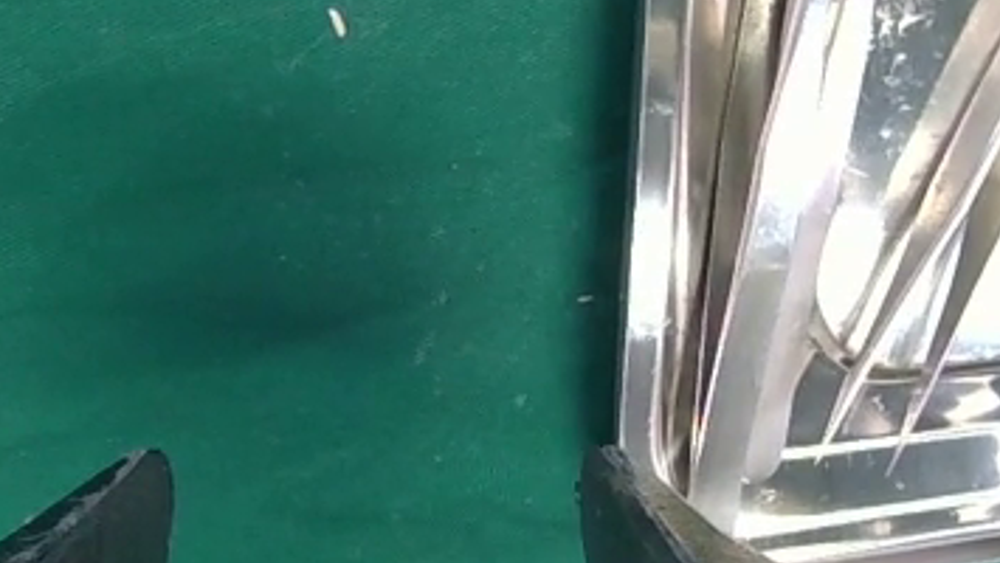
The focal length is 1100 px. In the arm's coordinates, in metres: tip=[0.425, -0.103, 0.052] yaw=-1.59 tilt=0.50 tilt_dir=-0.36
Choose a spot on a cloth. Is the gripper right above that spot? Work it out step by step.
Cloth: pixel (77, 9)
Going straight down, the gripper lands at: (349, 361)
Gap right in the image ≈ -0.036 m
Gap up in the image ≈ 0.056 m
Image right, in the arm's axes = (cos(yaw), sin(yaw)) = (cos(-1.59), sin(-1.59)) = (-0.019, -1.000)
Image up, in the arm's axes = (-sin(yaw), cos(yaw)) = (1.000, -0.019)
Move = gap right × image right + gap up × image up = -0.036 × (-0.019, -1.000) + 0.056 × (1.000, -0.019) = (0.057, 0.035) m
New position = tip + move = (0.425, -0.103) + (0.057, 0.035) = (0.482, -0.068) m
Length of the move = √(0.057² + 0.035²) = 0.067 m
Lined up (within 0.02 m)? 0.067 ≥ 0.02, so no
